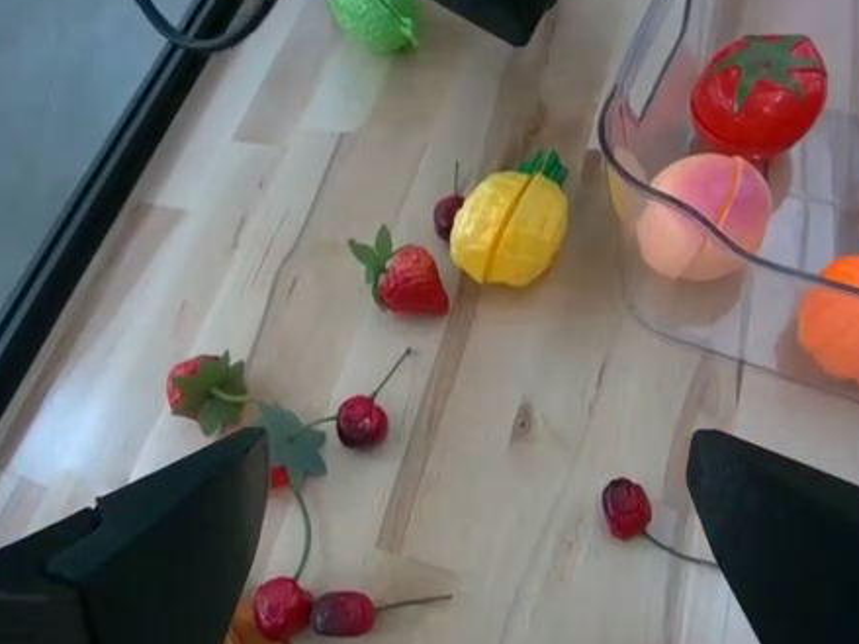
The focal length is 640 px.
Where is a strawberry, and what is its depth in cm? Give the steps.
Position in the image: (404, 276)
Edges: (379, 231), (423, 314)
Span in the image = √((423 − 379)² + (314 − 231)²) = 94 px
Actual span ≈ 4.5 cm
Distance from the camera = focal length × actual span / span in the image = 640 × 4.5 / 94 = 30.6 cm
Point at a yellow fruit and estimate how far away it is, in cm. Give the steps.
Position in the image: (507, 233)
Edges: (508, 171), (508, 284)
Span in the image = 284 − 171 = 113 px
Actual span ≈ 5.2 cm
Distance from the camera = focal length × actual span / span in the image = 640 × 5.2 / 113 = 29.5 cm
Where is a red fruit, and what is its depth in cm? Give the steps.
Position in the image: (625, 502)
Edges: (617, 478), (636, 536)
Span in the image = √((636 − 617)² + (536 − 478)²) = 61 px
Actual span ≈ 2.3 cm
Distance from the camera = focal length × actual span / span in the image = 640 × 2.3 / 61 = 24.1 cm
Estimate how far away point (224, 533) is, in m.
0.09
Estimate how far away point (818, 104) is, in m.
0.27
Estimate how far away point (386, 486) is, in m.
0.28
